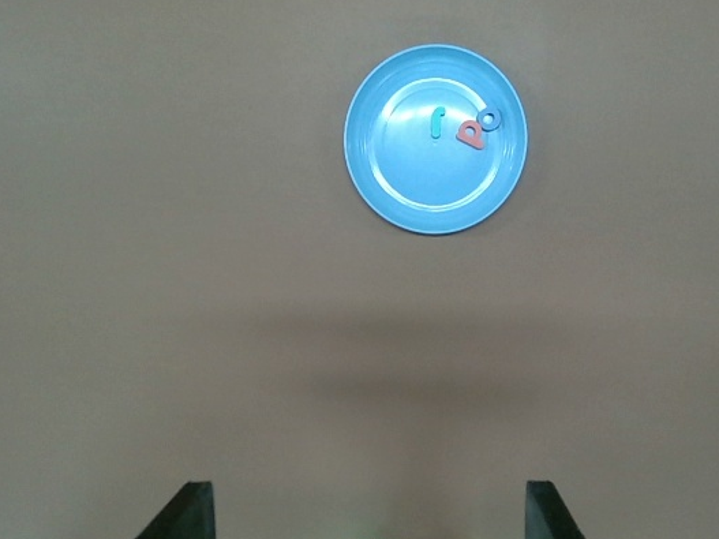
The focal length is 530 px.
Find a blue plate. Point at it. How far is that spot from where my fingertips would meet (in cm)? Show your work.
Where the fingertips would meet: pixel (372, 492), depth ≈ 16.4 cm
Blue plate: pixel (401, 191), depth ≈ 59.9 cm
Ahead = object depth - fingertip depth = 59.9 - 16.4 = 43.5 cm
Right of the fingertips ≈ 0.6 cm
Down from the fingertips ≈ -17.6 cm
Total distance = √(ahead² + right² + down²) = √(43.5² + 0.6² + (-17.6)²) = 46.9 cm
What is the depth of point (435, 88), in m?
0.574
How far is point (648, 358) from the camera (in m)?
0.637
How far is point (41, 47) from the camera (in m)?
0.587
